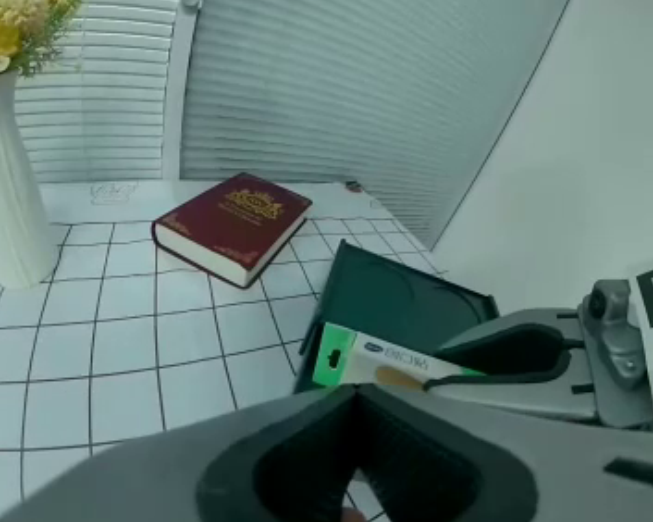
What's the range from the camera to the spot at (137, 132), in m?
0.442 m

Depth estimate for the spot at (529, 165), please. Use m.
0.850 m

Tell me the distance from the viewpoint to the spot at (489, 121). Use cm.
85.2 cm

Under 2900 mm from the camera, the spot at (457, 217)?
Yes

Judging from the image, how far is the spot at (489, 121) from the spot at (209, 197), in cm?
97.6 cm

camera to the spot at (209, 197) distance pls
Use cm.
42.4 cm

